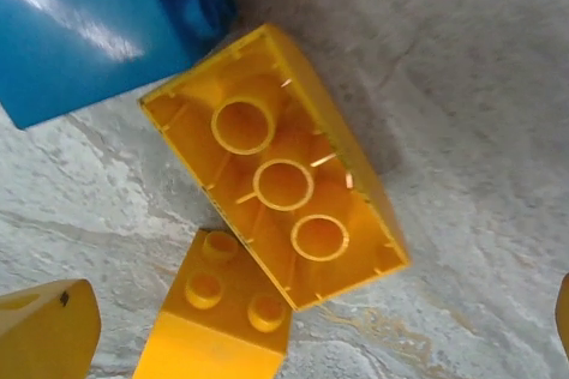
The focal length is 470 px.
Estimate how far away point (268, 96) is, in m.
0.100
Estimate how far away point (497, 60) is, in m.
0.112
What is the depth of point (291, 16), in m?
0.110
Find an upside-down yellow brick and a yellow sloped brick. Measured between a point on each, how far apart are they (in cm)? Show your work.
Upside-down yellow brick: pixel (280, 169), depth ≈ 10.8 cm
Yellow sloped brick: pixel (215, 325), depth ≈ 10.8 cm
Gap across the image ≈ 3.9 cm
Depth gap = 10.8 − 10.8 = 0.0 cm
Straight-line distance = √(gap across the image² + depth gap²) = √(3.9² + 0.0²) = 3.9 cm
